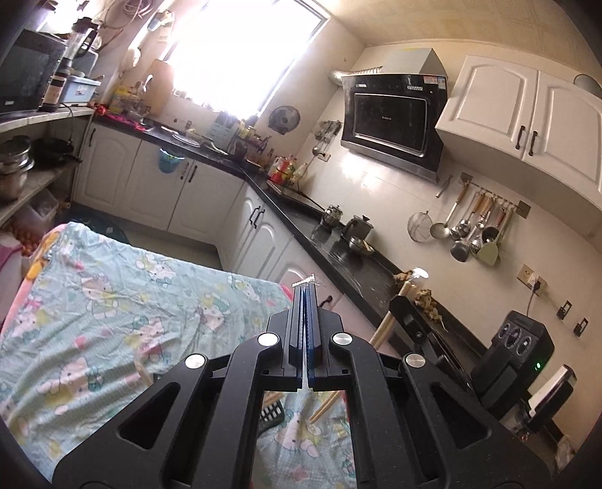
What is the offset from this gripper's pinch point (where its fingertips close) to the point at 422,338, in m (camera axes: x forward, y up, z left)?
(0.026, -0.045, -0.099)

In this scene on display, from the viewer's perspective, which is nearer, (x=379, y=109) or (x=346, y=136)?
(x=379, y=109)

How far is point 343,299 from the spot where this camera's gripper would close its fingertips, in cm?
63.6

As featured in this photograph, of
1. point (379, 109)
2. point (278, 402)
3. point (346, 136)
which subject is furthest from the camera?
point (346, 136)

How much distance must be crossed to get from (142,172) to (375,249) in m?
1.579

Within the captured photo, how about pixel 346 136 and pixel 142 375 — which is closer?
pixel 142 375

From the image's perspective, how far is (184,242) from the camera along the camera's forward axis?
63.78 inches

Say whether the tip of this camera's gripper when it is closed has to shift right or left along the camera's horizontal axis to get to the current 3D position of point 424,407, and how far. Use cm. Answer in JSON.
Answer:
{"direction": "right", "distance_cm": 3.4}

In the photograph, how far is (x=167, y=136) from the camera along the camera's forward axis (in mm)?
1325

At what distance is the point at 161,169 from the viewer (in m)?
1.269

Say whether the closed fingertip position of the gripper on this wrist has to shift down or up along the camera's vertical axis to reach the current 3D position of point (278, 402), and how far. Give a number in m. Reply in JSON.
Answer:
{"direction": "down", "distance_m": 0.197}

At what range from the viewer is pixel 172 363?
0.334 meters

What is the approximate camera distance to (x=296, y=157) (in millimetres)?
2243

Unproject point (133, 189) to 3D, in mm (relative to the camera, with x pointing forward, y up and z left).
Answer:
(1260, 343, 1137)

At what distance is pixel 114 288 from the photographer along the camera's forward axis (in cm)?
37.9

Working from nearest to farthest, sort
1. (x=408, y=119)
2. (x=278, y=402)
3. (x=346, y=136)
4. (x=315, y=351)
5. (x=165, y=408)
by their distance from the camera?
(x=165, y=408) → (x=315, y=351) → (x=278, y=402) → (x=408, y=119) → (x=346, y=136)

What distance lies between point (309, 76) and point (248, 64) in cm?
61.4

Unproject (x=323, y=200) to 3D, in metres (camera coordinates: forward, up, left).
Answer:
(1.793, 0.310, -0.182)

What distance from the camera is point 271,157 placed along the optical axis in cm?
208.1

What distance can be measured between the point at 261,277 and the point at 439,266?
0.899 metres

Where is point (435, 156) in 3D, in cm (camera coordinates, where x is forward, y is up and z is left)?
(100.5, 43.4, -70.5)

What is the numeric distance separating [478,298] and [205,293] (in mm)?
1096

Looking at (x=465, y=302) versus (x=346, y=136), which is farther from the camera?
(x=346, y=136)

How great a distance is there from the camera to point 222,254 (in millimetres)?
1654

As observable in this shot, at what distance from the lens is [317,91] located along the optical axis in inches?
79.02

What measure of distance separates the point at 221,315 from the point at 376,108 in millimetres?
1448

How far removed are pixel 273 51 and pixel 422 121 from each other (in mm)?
1657
